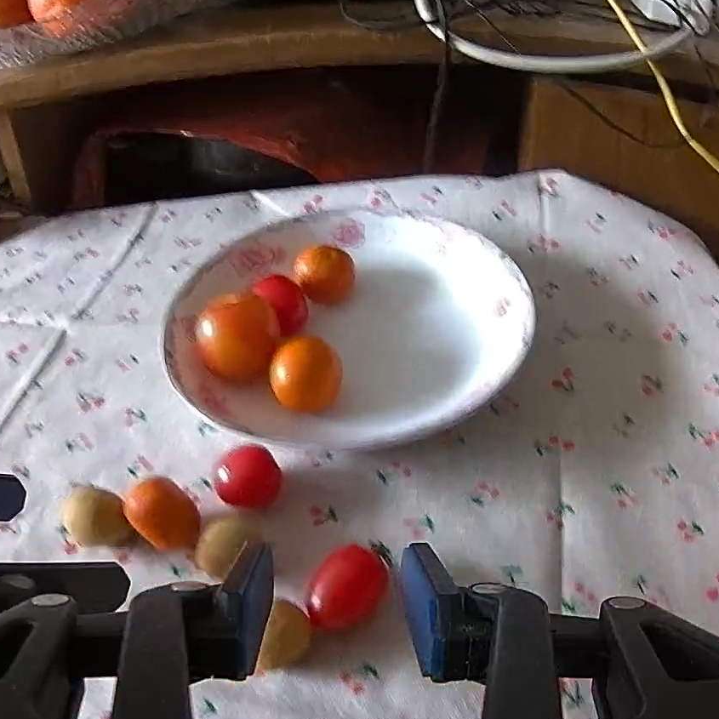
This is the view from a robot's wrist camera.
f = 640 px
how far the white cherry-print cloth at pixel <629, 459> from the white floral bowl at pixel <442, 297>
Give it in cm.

Approx. 13.1 cm

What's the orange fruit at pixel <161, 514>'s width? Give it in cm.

Approx. 3.4 cm

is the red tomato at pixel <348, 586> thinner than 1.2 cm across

No

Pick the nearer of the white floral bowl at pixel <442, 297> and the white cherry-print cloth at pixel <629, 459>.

The white cherry-print cloth

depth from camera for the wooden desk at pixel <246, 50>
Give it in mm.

Approx. 349 mm

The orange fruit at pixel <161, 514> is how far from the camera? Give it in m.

Approx. 0.238 m

